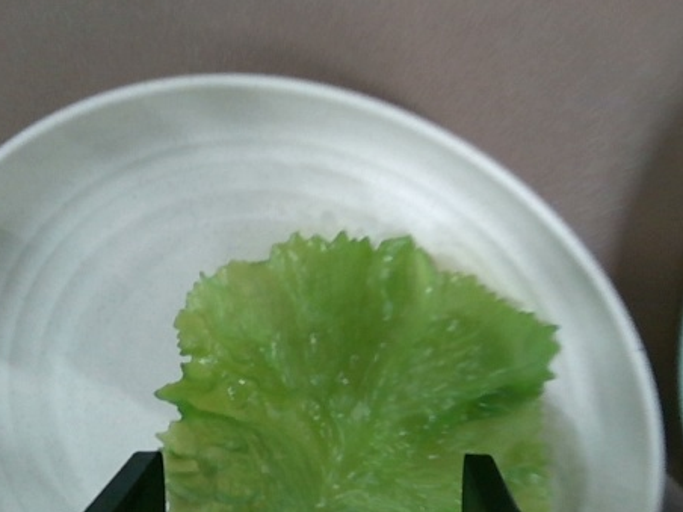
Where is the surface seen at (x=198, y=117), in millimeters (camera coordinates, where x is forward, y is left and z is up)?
(146, 35, 34)

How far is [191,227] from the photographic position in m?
0.170

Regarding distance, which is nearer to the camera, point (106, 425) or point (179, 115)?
point (179, 115)

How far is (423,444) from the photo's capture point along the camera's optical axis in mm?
154

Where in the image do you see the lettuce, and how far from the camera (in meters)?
(352, 425), 0.153 meters

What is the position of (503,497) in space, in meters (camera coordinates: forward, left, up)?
(0.127, -0.036, -0.053)

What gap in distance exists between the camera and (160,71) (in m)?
0.168

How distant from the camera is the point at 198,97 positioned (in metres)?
0.138

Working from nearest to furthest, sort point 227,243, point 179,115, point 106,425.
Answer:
point 179,115, point 227,243, point 106,425

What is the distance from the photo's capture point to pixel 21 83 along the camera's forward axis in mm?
174

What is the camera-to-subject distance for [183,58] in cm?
16.6

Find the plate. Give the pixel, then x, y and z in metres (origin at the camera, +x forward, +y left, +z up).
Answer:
(26, 283), at (0.176, 0.094, -0.008)

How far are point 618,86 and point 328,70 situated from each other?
3.02 inches

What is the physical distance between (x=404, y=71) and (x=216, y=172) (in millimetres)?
58

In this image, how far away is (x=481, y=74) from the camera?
0.157 metres

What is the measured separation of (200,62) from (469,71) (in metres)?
0.074

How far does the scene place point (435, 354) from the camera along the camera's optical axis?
15.0 centimetres

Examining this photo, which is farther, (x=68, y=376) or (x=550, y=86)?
(x=68, y=376)

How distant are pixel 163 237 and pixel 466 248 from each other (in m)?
0.086
